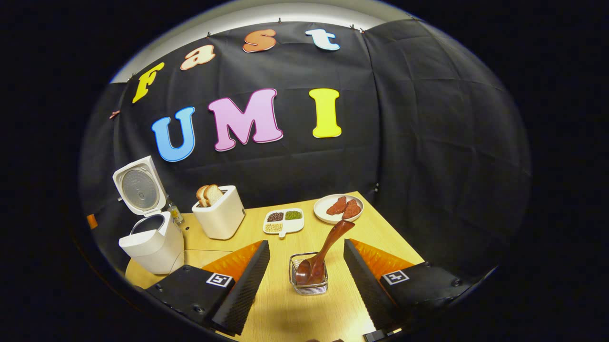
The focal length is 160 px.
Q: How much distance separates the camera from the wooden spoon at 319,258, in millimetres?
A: 254
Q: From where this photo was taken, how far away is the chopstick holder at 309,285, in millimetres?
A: 216
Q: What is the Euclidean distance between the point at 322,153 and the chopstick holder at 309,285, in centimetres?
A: 71.7
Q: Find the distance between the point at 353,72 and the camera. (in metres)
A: 0.715
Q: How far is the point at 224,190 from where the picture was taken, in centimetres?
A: 57.3
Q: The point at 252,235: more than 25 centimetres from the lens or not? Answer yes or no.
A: Yes
